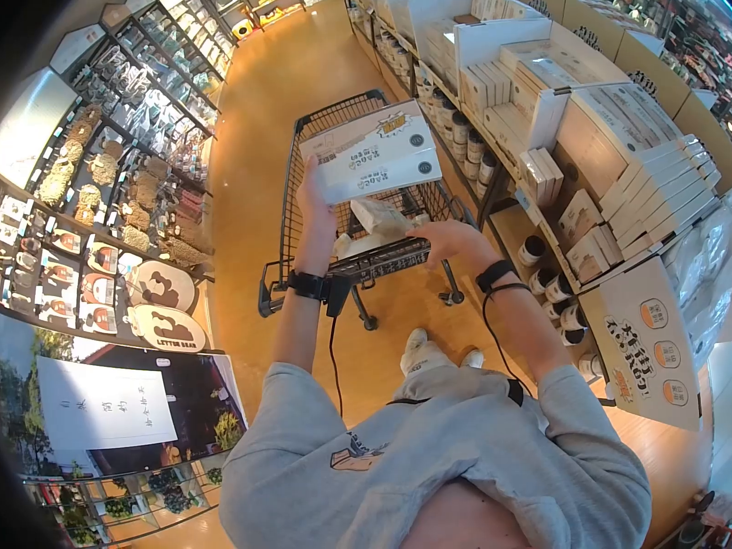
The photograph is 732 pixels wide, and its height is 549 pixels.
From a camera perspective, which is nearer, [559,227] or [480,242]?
[480,242]

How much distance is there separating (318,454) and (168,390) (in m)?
1.79

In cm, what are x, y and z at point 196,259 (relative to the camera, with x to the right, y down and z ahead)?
(-130.9, -11.4, 188.5)

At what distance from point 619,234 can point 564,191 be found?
0.804 feet

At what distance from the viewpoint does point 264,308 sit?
23.96 inches

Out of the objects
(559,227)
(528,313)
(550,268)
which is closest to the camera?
(528,313)

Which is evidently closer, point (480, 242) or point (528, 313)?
point (528, 313)

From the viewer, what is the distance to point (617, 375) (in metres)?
0.51

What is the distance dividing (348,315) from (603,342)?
134.5 cm

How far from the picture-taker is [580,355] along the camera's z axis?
2.856 ft

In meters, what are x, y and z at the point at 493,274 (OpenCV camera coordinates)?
(0.202, 0.000, 0.419)

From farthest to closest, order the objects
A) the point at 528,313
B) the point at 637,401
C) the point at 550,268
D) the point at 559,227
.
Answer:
the point at 550,268 → the point at 559,227 → the point at 637,401 → the point at 528,313

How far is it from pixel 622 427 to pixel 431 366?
1246 mm

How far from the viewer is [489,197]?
3.504 feet

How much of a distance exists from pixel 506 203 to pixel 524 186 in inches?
16.78

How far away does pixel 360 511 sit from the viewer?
143 mm

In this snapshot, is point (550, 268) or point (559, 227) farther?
point (550, 268)

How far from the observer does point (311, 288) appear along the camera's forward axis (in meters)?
0.43

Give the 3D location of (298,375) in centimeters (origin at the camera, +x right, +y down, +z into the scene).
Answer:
(-10.2, 14.5, 38.6)

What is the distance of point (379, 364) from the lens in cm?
162.1

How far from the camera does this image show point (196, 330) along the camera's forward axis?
1.74 m

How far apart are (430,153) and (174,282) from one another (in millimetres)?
2101

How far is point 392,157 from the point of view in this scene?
1.407ft
